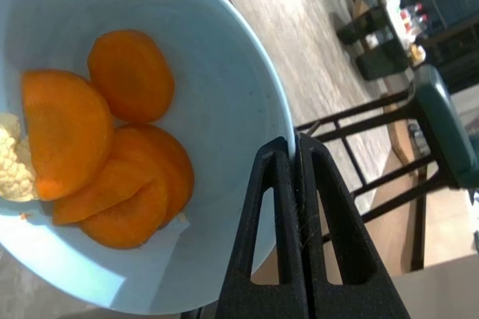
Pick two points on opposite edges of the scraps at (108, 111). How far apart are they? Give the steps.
True size ~ 7.8 cm
Endpoints: (57, 224), (144, 33)
Apparent size = sqrt((144 - 57)**2 + (224 - 33)**2) = 210 px
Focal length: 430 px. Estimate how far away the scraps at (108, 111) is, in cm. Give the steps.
Depth = focal length * true size / apparent size = 430 * 7.8 / 210 = 16.0 cm
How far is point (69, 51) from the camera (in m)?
0.158
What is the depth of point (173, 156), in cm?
16.6
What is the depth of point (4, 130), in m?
0.146
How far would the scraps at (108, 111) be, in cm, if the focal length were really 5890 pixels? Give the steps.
Depth = focal length * true size / apparent size = 5890 * 7.8 / 210 = 218.8 cm
